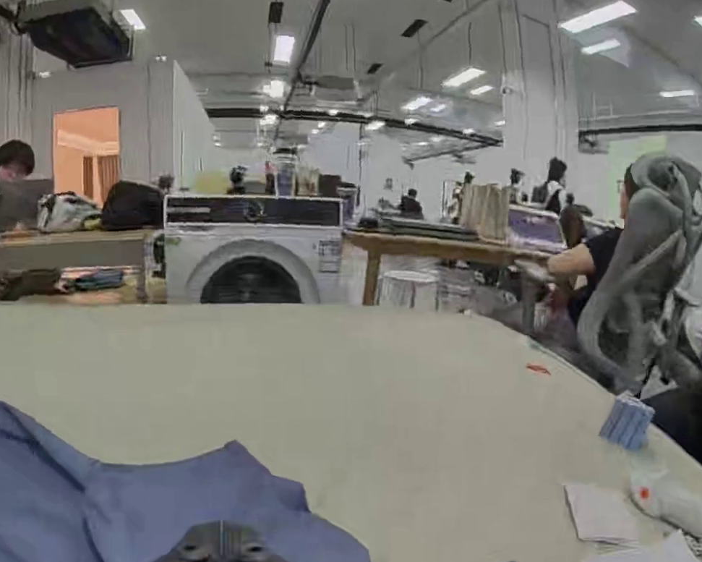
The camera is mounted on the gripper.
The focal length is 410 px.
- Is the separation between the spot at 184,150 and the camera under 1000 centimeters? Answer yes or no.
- Yes
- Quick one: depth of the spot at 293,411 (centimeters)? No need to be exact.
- About 49 centimeters
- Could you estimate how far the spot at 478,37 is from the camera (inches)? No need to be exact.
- About 260 inches
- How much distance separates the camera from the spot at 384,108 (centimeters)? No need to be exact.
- About 829 centimeters
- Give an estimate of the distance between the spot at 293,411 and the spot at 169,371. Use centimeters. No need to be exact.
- About 21 centimeters
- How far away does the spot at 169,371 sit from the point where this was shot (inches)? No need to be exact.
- About 22 inches
